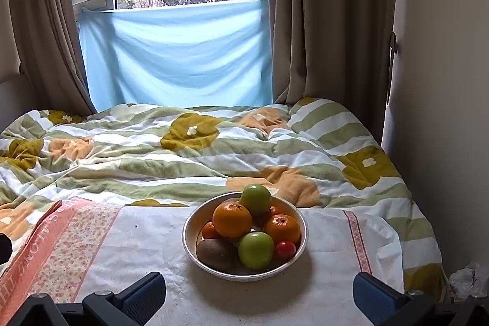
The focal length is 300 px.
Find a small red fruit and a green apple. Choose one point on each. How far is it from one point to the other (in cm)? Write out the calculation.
Small red fruit: at (284, 250), depth ≈ 41.4 cm
Green apple: at (255, 248), depth ≈ 40.8 cm
Gap across the image ≈ 4.0 cm
Depth gap = 41.4 - 40.8 = 0.6 cm
Total distance = sqrt(gap across the image^2 + depth gap^2) = sqrt(4.0^2 + 0.6^2) = 4.0 cm
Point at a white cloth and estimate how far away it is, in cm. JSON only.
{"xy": [303, 310], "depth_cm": 38.3}
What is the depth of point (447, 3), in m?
0.700
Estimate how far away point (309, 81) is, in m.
1.257
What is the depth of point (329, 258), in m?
0.456
